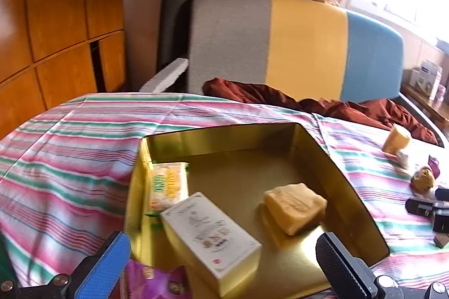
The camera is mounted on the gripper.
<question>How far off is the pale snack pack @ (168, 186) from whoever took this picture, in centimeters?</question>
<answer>29.8 centimeters.</answer>
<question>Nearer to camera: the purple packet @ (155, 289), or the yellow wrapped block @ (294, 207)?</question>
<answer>I'd say the purple packet.</answer>
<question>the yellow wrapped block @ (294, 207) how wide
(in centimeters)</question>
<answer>Probably around 6.3 centimeters.</answer>
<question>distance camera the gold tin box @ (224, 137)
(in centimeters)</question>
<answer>Roughly 37.4 centimeters from the viewpoint.</answer>
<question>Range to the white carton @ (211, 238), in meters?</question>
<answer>0.198 meters.</answer>
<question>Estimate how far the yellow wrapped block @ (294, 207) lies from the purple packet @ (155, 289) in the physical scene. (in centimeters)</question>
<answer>17.7 centimeters</answer>
